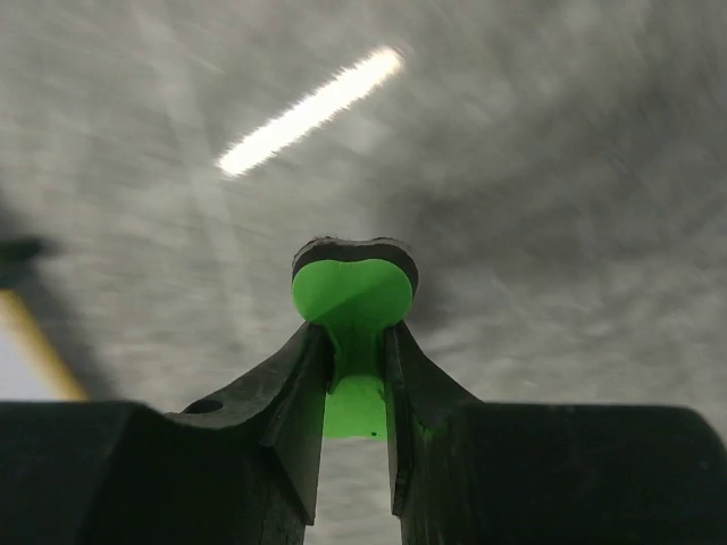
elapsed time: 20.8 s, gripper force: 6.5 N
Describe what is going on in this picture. Two dark gripper fingers are holding a small green object with a dark edge above a blurry grey surface. A bright streak of light shows on the surface, and part of something pale with a yellow edge is visible at the left.
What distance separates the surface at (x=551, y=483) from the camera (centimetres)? 3.1 centimeters
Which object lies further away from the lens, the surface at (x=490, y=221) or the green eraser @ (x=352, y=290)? The surface at (x=490, y=221)
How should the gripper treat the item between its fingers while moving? Keep a steady, gentle grip so it doesn't slip out or get squashed.
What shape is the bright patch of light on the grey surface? A long, thin strip
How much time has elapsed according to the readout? The elapsed time is 20.8 s.
